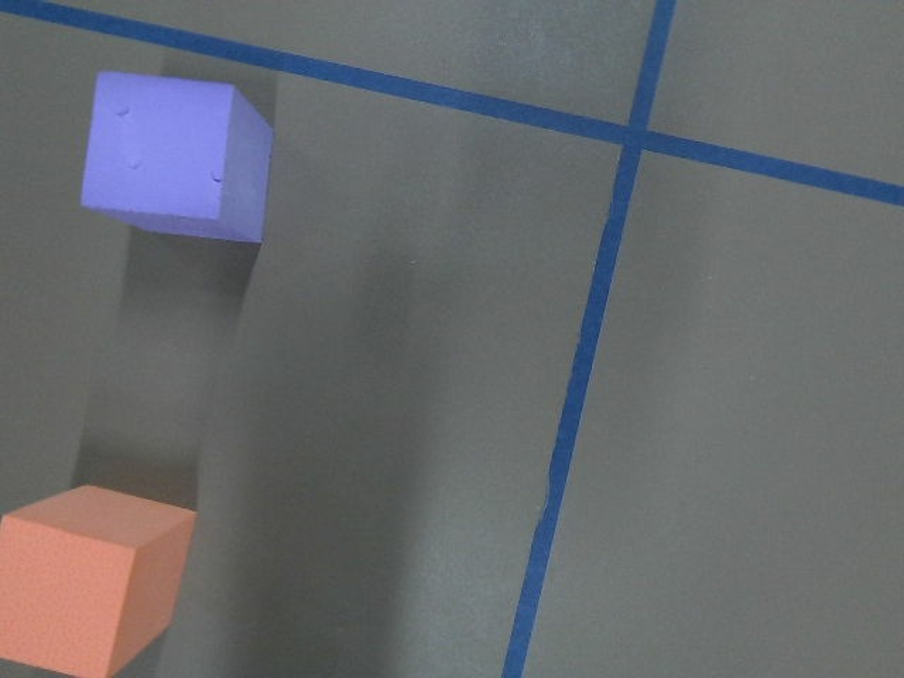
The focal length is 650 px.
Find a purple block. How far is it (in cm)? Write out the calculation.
Position in the image: (177, 163)
Edge pixels: (88, 146), (268, 166)
Apparent span = √((268 - 88)² + (166 - 146)²) = 181 px
Physical span ≈ 8.0 cm
Depth = focal length × physical span / apparent span = 650 × 8.0 / 181 = 28.7 cm
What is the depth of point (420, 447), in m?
0.337
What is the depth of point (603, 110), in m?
0.338
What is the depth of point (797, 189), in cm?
33.6
